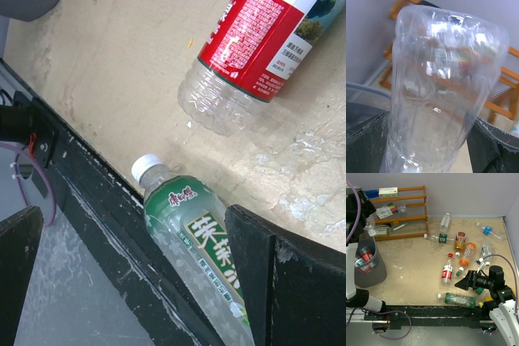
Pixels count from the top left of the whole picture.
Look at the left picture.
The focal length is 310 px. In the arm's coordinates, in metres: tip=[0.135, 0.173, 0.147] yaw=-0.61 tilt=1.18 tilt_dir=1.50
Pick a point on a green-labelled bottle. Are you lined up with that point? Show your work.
Green-labelled bottle: at (196, 249)
Where the gripper would land if it went straight down: (275, 200)
Offset right in the image ≈ -0.028 m
Offset up in the image ≈ -0.034 m
Image right, in the arm's axes = (cos(yaw), sin(yaw)) = (cos(-0.61), sin(-0.61)) = (0.820, -0.573)
Image up, in the arm's axes = (-sin(yaw), cos(yaw)) = (0.573, 0.820)
Move = offset right × image right + offset up × image up = -0.028 × (0.820, -0.573) + (-0.034) × (0.573, 0.820) = (-0.042, -0.012) m
New position = tip + move = (0.135, 0.173) + (-0.042, -0.012) = (0.093, 0.161) m
Length of the move = √((-0.042)² + (-0.012)²) = 0.044 m
Lined up (within 0.02 m)? 0.044 ≥ 0.02, so no
